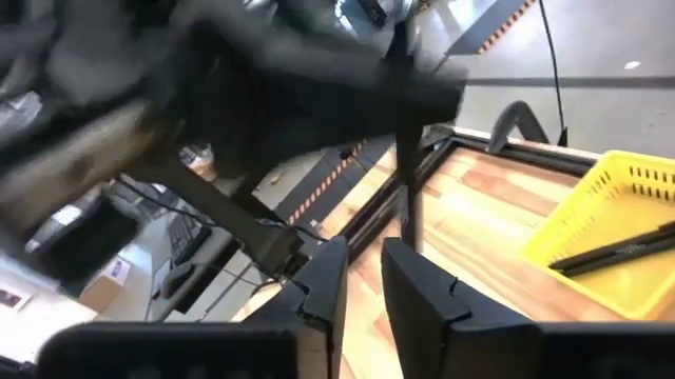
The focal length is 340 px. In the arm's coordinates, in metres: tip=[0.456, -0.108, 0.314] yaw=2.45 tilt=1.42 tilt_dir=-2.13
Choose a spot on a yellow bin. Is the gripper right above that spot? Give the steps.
Yellow bin: pixel (617, 205)
Going straight down, the gripper lands: below the picture
Offset right in the picture ≈ 0.138 m
Offset up in the picture ≈ 0.226 m
Picture right, in the arm's axes = (cos(yaw), sin(yaw)) = (cos(2.45), sin(2.45)) = (-0.770, 0.638)
Picture up, in the arm's axes = (-sin(yaw), cos(yaw)) = (-0.638, -0.770)
Move = offset right * picture right + offset up * picture up = 0.138 * (-0.770, 0.638) + 0.226 * (-0.638, -0.770) = (-0.250, -0.086) m
New position = tip + move = (0.456, -0.108) + (-0.250, -0.086) = (0.206, -0.194) m
Length of the move = sqrt((-0.250)^2 + (-0.086)^2) = 0.264 m
Lined up (within 0.02 m)? 0.264 >= 0.02, so no
